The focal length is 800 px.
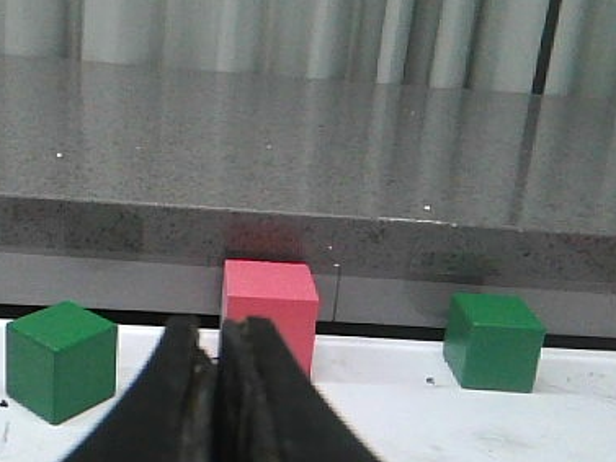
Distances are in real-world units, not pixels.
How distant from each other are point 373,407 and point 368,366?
0.172 ft

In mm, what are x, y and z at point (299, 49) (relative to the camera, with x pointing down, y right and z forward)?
(-267, -12, 1174)

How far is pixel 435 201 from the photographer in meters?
0.635

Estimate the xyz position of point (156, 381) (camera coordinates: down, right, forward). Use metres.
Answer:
(0.019, -0.019, 0.099)

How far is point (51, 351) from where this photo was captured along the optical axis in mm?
448

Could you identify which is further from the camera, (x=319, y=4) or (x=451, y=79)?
(x=451, y=79)

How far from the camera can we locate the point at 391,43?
117.1cm

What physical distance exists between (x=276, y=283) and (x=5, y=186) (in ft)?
0.684

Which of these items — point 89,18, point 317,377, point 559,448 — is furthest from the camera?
point 89,18

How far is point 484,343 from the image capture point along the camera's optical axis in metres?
0.550

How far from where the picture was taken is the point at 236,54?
1.146 meters

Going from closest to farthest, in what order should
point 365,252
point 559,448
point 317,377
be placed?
1. point 559,448
2. point 317,377
3. point 365,252

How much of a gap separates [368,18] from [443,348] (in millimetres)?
701

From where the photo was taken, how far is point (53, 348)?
17.64 inches

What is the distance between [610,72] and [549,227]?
73.6 cm

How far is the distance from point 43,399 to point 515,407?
30.1 cm

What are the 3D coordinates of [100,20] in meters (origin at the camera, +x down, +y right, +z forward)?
(-0.301, -0.296, 1.112)

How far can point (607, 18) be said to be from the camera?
1223 millimetres

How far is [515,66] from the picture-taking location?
121.2 centimetres

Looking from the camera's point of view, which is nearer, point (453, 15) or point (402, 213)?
point (402, 213)

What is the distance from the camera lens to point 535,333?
550 millimetres

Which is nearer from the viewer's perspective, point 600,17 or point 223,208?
point 223,208

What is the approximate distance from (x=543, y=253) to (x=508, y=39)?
0.674 meters
